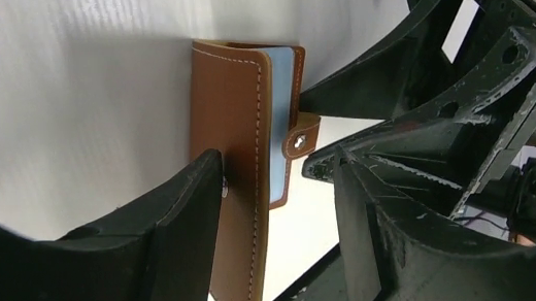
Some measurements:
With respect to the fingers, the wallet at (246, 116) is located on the left.
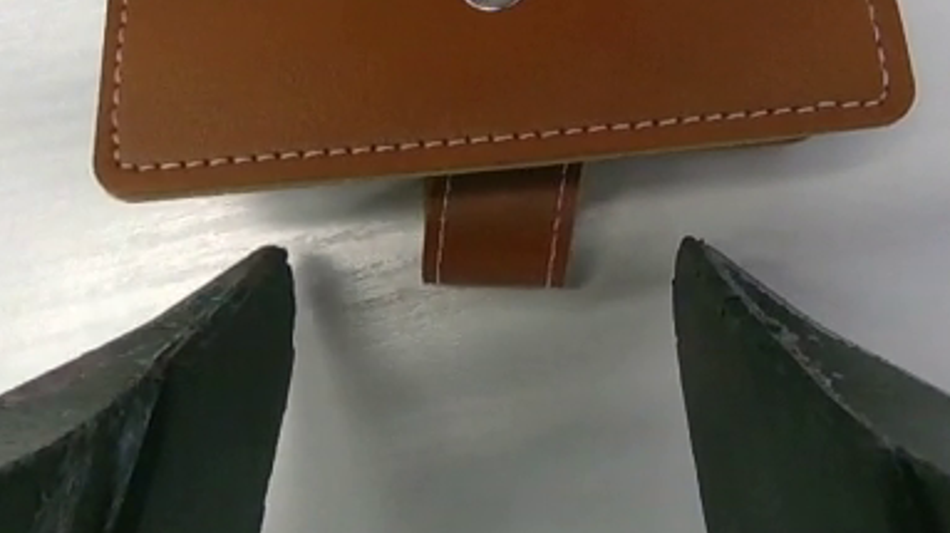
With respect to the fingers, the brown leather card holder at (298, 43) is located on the left.
